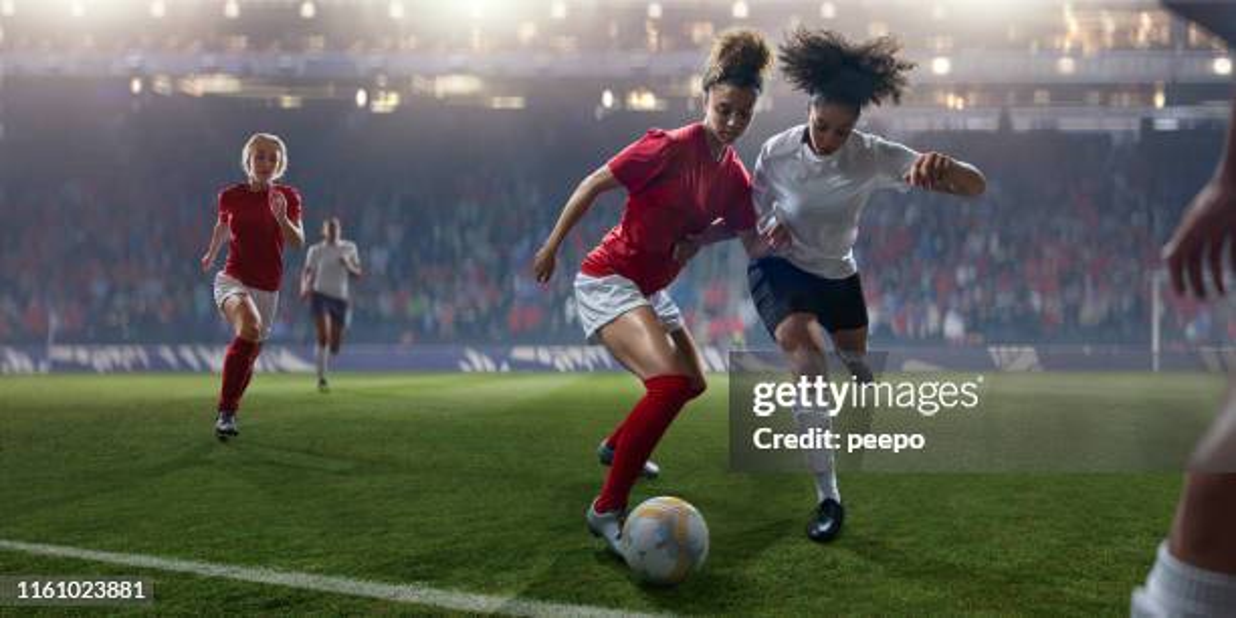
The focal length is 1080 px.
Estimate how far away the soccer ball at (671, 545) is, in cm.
354.5
